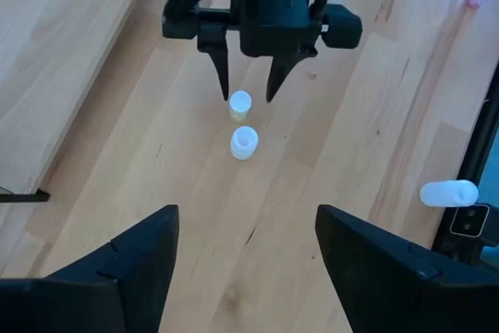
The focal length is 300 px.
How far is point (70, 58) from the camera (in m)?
0.394
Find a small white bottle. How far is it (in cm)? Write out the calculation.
Position in the image: (449, 193)
Endpoints: (449, 180), (449, 206)
Apparent span = 206 - 180 = 26 px
Physical span ≈ 3.2 cm
Distance from the camera = focal length · physical span / apparent span = 300 · 3.2 / 26 = 36.9 cm
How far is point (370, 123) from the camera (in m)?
0.428
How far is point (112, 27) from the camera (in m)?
0.399
